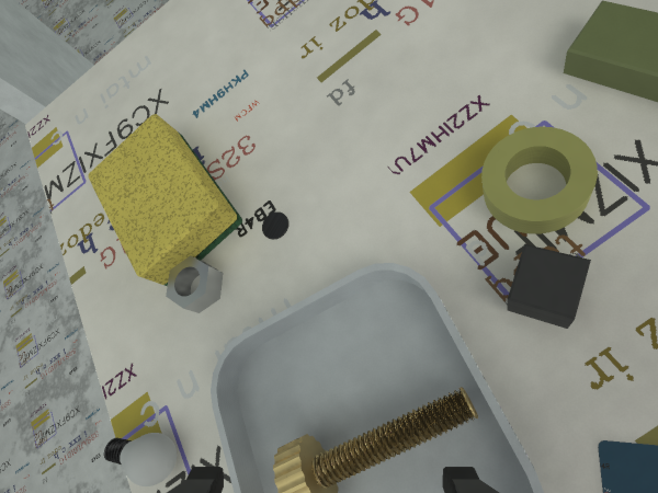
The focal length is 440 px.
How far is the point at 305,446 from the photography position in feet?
0.722

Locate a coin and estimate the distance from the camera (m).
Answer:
(275, 226), 0.303 m

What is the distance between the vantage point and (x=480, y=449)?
21.4 centimetres

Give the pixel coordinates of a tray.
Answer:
[359, 385]

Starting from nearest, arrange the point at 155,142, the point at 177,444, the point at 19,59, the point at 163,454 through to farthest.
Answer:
the point at 163,454 < the point at 177,444 < the point at 155,142 < the point at 19,59

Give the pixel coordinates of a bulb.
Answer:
(144, 457)

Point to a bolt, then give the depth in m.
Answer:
[318,472], 0.213 m

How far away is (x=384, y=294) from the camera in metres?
0.257

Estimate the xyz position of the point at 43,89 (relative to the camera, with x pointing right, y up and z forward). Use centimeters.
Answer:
(-67.5, 37.2, 104.6)

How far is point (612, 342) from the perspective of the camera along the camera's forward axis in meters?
0.211

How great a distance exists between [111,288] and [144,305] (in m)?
0.038

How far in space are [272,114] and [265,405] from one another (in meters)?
0.213

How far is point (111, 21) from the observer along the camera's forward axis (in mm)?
1680

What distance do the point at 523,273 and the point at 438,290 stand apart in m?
0.053

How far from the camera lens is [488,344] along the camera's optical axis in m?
0.231

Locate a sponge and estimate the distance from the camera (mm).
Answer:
(161, 201), 307 mm

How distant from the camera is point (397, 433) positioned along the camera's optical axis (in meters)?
0.206

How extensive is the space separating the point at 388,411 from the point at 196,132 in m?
0.266

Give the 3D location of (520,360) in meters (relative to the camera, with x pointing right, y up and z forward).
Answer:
(0.098, -0.059, 0.223)

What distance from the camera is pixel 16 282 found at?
1.386 metres

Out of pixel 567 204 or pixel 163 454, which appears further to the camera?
pixel 163 454

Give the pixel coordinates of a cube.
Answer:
(547, 285)

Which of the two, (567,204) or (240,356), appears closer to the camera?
(567,204)
